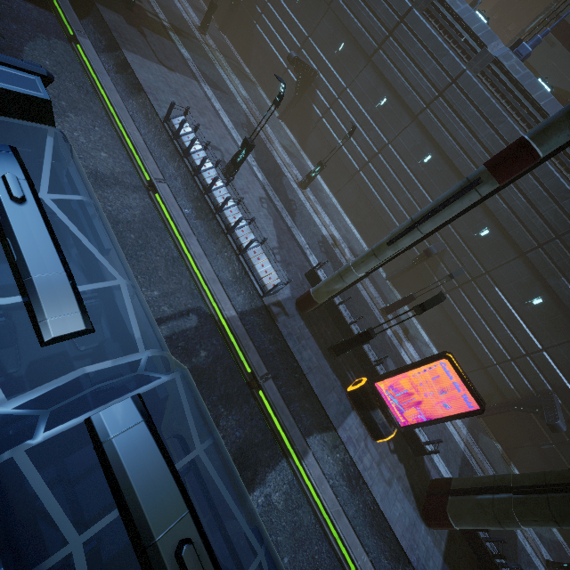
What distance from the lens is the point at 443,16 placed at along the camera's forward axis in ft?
62.9

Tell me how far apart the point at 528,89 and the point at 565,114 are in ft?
46.7

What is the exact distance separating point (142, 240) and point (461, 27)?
24.0 meters

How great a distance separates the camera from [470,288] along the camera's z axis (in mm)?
20484

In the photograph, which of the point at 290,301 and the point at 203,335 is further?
the point at 290,301

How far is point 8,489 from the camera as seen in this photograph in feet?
15.1

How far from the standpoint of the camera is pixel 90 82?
14547 millimetres

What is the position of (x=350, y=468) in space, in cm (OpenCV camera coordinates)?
(266, 747, 1158)

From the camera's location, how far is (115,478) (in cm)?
286

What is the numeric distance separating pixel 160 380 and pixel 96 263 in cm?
331

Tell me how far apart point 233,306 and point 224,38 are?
30.9 m

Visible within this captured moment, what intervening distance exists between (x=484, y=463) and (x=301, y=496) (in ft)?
49.0

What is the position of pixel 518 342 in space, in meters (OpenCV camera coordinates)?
(16.05, 3.94, 19.56)

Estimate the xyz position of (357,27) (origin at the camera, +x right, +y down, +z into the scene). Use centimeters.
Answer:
(555, -1971, 2178)

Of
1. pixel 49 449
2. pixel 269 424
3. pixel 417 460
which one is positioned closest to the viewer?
pixel 49 449

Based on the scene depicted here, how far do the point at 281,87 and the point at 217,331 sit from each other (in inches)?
438

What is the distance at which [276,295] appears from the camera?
13.7 m

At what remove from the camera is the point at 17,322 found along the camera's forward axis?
193 inches

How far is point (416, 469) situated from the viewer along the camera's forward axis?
541 inches

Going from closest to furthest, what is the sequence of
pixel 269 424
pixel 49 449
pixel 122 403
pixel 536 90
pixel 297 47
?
1. pixel 122 403
2. pixel 49 449
3. pixel 269 424
4. pixel 536 90
5. pixel 297 47

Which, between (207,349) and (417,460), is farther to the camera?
(417,460)

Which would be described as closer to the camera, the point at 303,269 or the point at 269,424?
the point at 269,424

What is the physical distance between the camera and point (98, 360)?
537 centimetres
